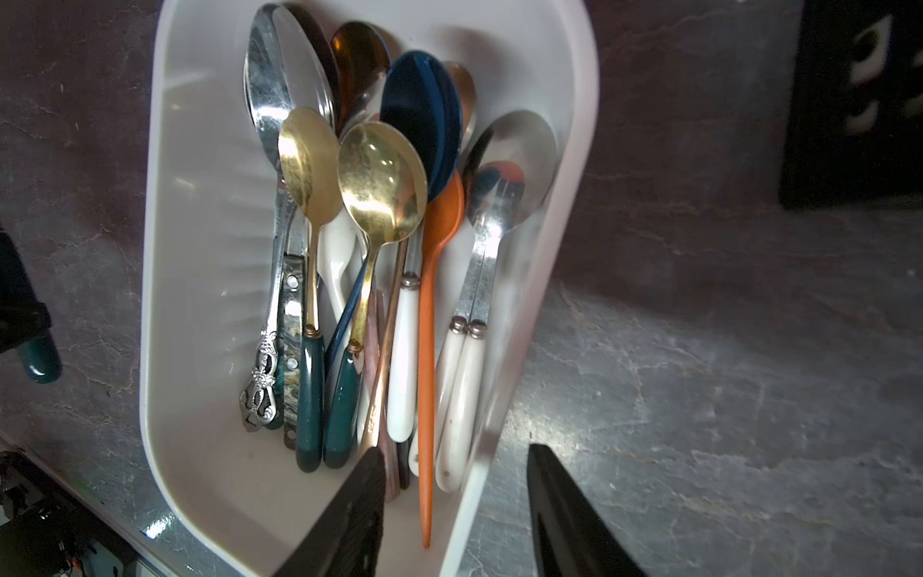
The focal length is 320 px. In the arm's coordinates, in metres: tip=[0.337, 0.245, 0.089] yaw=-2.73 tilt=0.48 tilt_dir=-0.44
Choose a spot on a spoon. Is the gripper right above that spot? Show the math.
Spoon: at (382, 177)
Spot straight below the gripper: (469, 448)
Offset right in the picture ≈ -0.043 m
Offset up in the picture ≈ 0.086 m
Picture right, in the arm's axes = (cos(yaw), sin(yaw)) = (cos(-2.73), sin(-2.73)) = (-0.916, -0.400)
Picture up, in the arm's axes = (-sin(yaw), cos(yaw)) = (0.400, -0.916)
Move = offset right × picture right + offset up × picture up = -0.043 × (-0.916, -0.400) + 0.086 × (0.400, -0.916) = (0.074, -0.062) m
New position = tip + move = (0.337, 0.245) + (0.074, -0.062) = (0.411, 0.183) m
Distance to move = √(0.074² + (-0.062)²) = 0.097 m
Lined up (within 0.02 m)? 0.097 ≥ 0.02, so no
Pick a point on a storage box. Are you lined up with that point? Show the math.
Storage box: at (248, 503)
Spot straight below the gripper: (469, 448)
Offset right in the picture ≈ -0.129 m
Offset up in the picture ≈ -0.067 m
Picture right, in the arm's axes = (cos(yaw), sin(yaw)) = (cos(-2.73), sin(-2.73)) = (-0.916, -0.400)
Picture up, in the arm's axes = (-sin(yaw), cos(yaw)) = (0.400, -0.916)
Move = offset right × picture right + offset up × picture up = -0.129 × (-0.916, -0.400) + (-0.067) × (0.400, -0.916) = (0.091, 0.113) m
New position = tip + move = (0.337, 0.245) + (0.091, 0.113) = (0.428, 0.358) m
Distance to move = √(0.091² + 0.113²) = 0.145 m
Lined up (within 0.02 m)? 0.145 ≥ 0.02, so no
